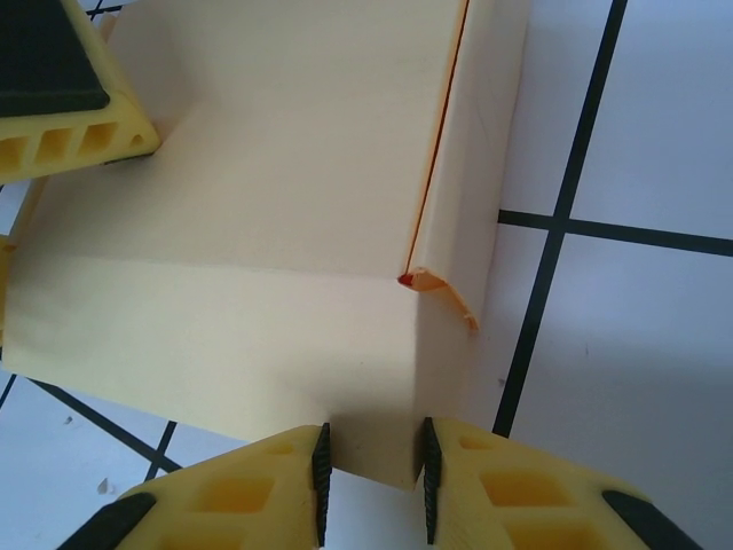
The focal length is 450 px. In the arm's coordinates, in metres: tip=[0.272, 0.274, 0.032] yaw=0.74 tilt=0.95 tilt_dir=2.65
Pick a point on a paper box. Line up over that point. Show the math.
Paper box: pixel (266, 277)
Where the gripper would land: (376, 446)
Gap right in the image ≈ -0.019 m
Gap up in the image ≈ 0.037 m
Image right, in the arm's axes = (cos(yaw), sin(yaw)) = (cos(0.74), sin(0.74)) = (0.738, 0.674)
Image up, in the arm's axes = (-sin(yaw), cos(yaw)) = (-0.674, 0.738)
Move = gap right × image right + gap up × image up = -0.019 × (0.738, 0.674) + 0.037 × (-0.674, 0.738) = (-0.039, 0.014) m
Target = tip + move = (0.272, 0.274) + (-0.039, 0.014) = (0.233, 0.288) m
Distance to move = √((-0.039)² + 0.014²) = 0.041 m
Already lined up (within 0.02 m)? 0.041 ≥ 0.02, so no
